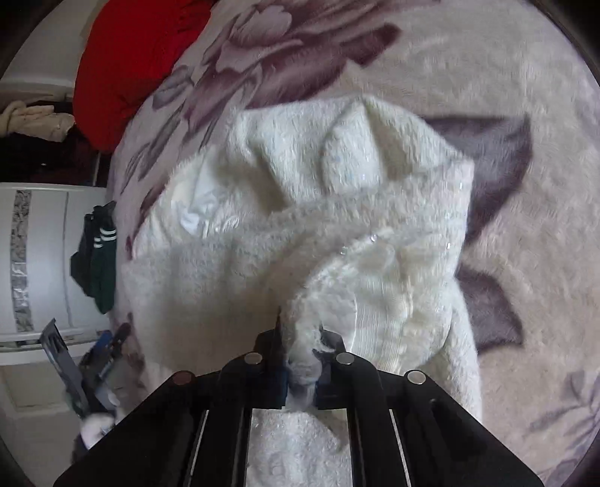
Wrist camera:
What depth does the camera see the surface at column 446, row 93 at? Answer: 5.8 inches
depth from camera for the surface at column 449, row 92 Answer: 5.7 inches
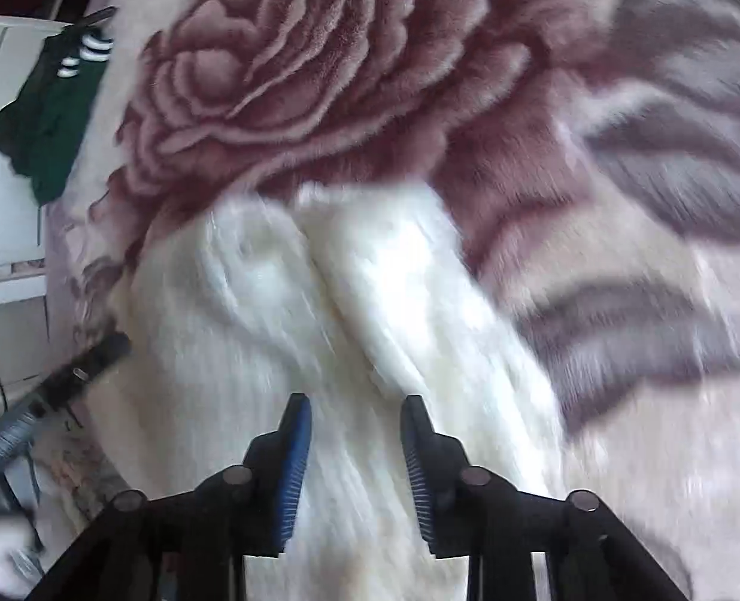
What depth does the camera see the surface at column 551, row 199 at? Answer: 9.4 inches
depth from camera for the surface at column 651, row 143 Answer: 8.0 inches
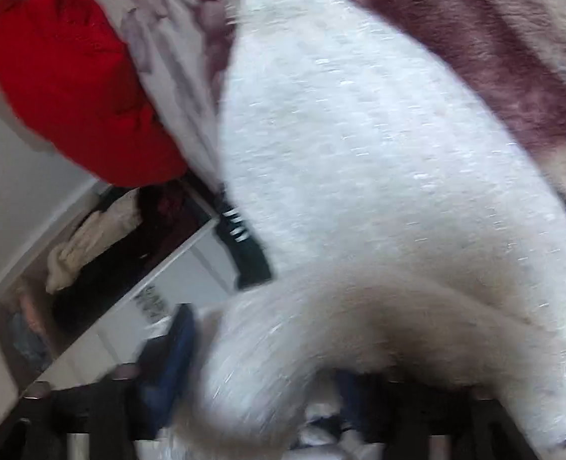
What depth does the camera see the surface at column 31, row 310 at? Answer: 48.6 inches
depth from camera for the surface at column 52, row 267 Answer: 52.4 inches
